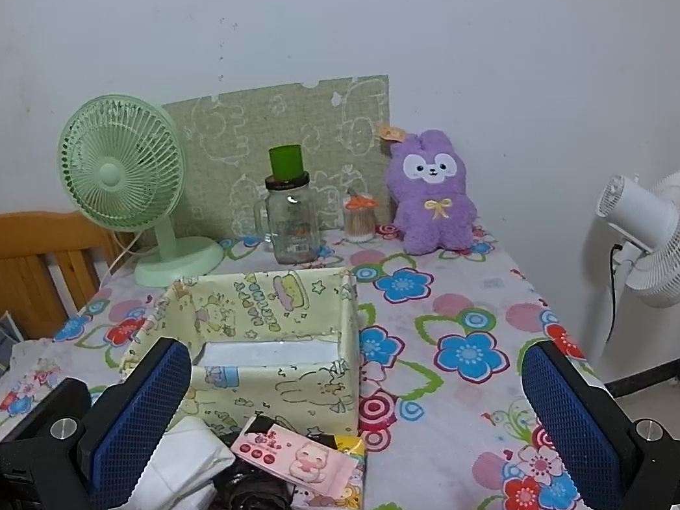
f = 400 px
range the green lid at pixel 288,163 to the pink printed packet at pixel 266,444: 425 mm
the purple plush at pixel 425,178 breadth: 119 mm
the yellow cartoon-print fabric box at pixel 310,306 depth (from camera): 419 mm
